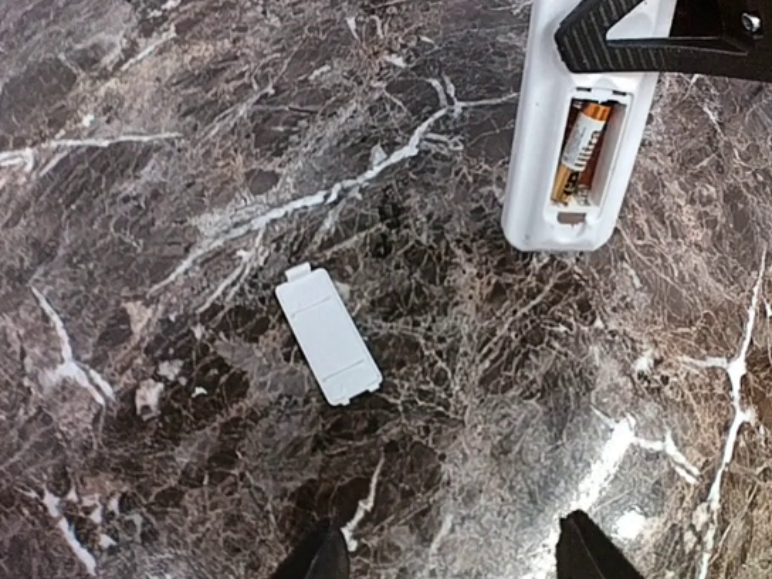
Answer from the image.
tcp to the copper battery located at <585, 134> along the approach axis, how far
A rough figure will do.
about 4 in
tcp to the small white cover located at <335, 351> along the approach axis, how far
A rough figure will do.
about 4 in
what sideways move puts the gripper in line with the copper battery located at <585, 134>? A rough figure will do.
2 in right
Is moving up or moving down in the wrist cam view what aims the gripper at the copper battery located at <585, 134>?
up
